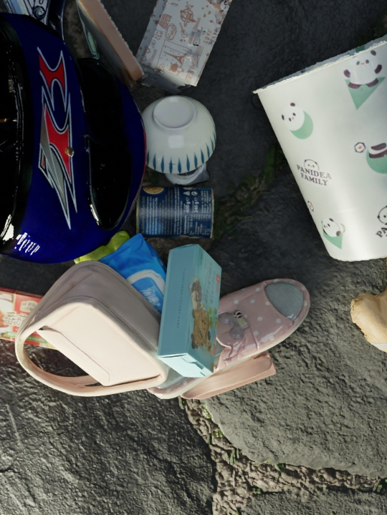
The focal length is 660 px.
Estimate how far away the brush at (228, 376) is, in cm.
98.1
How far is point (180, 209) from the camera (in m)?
0.918
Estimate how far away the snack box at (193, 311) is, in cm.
92.1
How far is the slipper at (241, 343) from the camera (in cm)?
95.4
